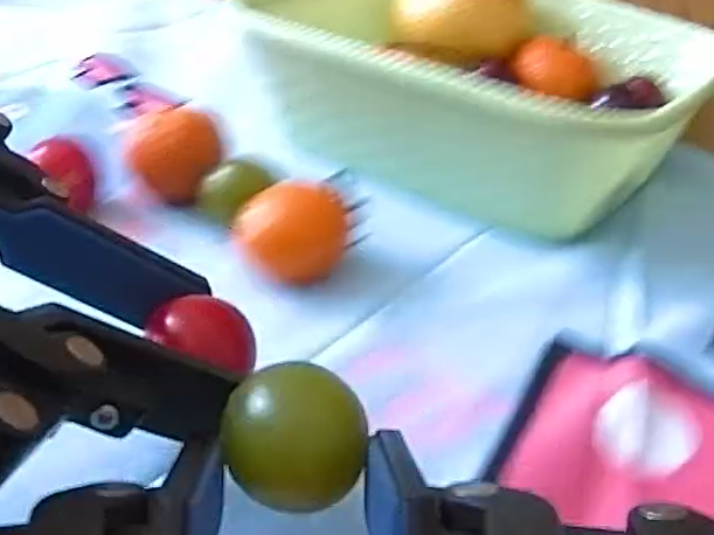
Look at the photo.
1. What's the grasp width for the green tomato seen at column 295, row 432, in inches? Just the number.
1.0
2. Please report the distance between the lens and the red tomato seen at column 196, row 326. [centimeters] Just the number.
17.7
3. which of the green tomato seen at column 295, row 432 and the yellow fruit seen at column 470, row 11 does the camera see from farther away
yellow fruit
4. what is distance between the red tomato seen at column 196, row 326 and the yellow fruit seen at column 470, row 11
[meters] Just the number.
0.235
